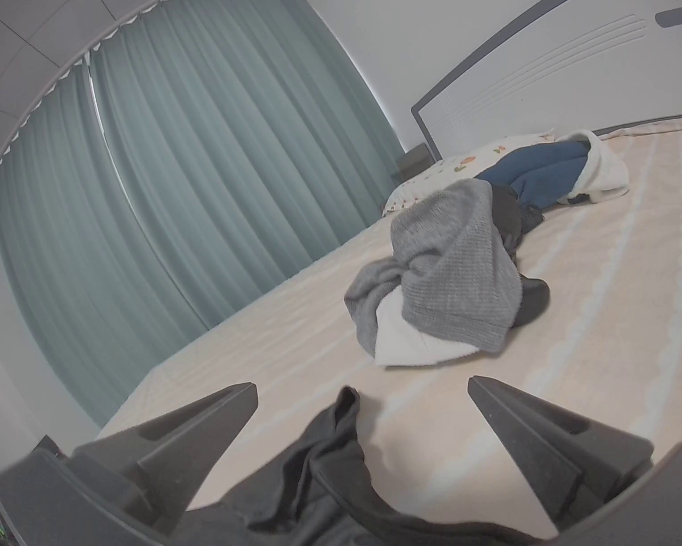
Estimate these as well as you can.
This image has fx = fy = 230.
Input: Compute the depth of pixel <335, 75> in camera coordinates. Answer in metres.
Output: approx. 1.256 metres
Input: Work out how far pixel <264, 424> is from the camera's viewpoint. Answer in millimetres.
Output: approx. 230 millimetres
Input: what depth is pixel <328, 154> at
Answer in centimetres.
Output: approx. 134.5 centimetres
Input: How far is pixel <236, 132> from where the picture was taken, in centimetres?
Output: approx. 118.7 centimetres
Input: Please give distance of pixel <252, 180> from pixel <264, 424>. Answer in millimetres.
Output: approx. 1321 millimetres
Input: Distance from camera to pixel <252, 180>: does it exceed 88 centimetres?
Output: yes
